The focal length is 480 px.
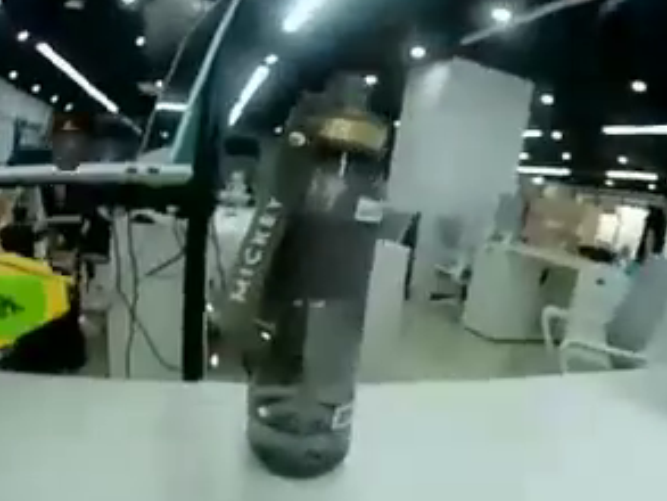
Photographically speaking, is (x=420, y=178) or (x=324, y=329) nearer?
(x=324, y=329)

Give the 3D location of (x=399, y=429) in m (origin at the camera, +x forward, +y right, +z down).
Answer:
(0.369, 0.050, 0.145)

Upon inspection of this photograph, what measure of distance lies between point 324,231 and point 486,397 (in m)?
0.295

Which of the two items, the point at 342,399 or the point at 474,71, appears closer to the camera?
the point at 342,399

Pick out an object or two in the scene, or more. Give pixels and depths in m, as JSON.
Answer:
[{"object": "bottle", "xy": [306, 319], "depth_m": 0.261}]

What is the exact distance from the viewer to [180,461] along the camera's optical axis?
0.933ft

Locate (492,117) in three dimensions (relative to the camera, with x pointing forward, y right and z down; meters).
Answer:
(4.767, 1.628, -1.443)

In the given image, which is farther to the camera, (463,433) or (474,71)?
(474,71)

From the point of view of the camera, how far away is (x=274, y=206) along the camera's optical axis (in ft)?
0.811

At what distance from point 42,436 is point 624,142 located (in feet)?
19.075

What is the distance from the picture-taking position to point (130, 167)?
47.3 cm

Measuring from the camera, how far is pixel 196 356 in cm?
74.0

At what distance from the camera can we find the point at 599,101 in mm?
4677

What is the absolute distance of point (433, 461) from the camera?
0.318 meters

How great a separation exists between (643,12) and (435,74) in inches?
86.68

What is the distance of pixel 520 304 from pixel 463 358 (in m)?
0.824

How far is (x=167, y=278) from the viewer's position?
68.23 inches

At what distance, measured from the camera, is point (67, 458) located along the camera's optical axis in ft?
0.848
